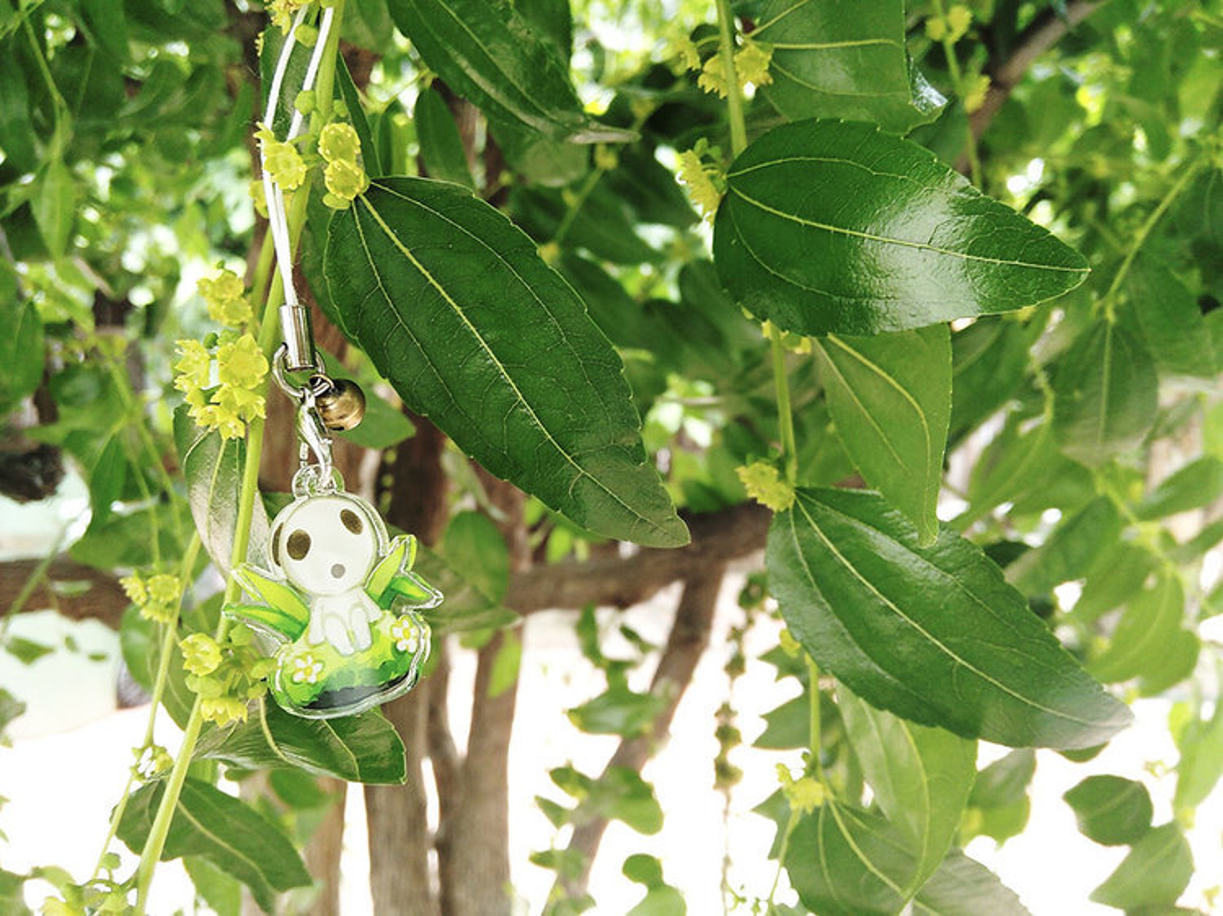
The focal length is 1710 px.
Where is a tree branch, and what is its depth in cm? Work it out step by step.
Position in the image: (662, 685)
Opposite edges: (571, 897), (718, 564)
Span in the image = √((718 − 571)² + (897 − 564)²) = 364 px
Real span ≈ 16.9 cm
Depth = focal length × real span / span in the image = 1710 × 16.9 / 364 = 79.4 cm
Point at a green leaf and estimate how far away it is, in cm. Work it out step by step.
Position in the image: (874, 235)
Opposite edges: (718, 209), (1086, 271)
Span in the image = √((1086 − 718)² + (271 − 209)²) = 373 px
Real span ≈ 6.3 cm
Depth = focal length × real span / span in the image = 1710 × 6.3 / 373 = 28.9 cm
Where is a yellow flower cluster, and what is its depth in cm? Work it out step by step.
Position in the image: (230, 385)
Opposite edges: (222, 334), (237, 437)
Span in the image = √((237 − 222)² + (437 − 334)²) = 104 px
Real span ≈ 1.8 cm
Depth = focal length × real span / span in the image = 1710 × 1.8 / 104 = 29.6 cm
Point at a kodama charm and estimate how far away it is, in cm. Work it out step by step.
Position in the image: (338, 607)
Opposite edges: (320, 489), (354, 713)
Span in the image = √((354 − 320)² + (713 − 489)²) = 227 px
Real span ≈ 4.0 cm
Depth = focal length × real span / span in the image = 1710 × 4.0 / 227 = 30.1 cm
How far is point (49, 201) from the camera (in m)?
0.428
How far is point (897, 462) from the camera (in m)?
0.322
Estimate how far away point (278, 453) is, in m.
0.478
